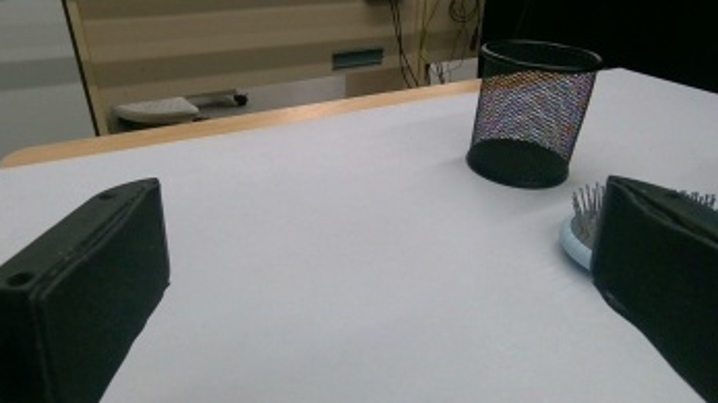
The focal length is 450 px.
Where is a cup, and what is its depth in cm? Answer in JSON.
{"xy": [541, 73], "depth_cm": 31.0}
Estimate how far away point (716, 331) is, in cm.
6.6
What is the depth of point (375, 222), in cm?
31.2
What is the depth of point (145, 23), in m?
1.316
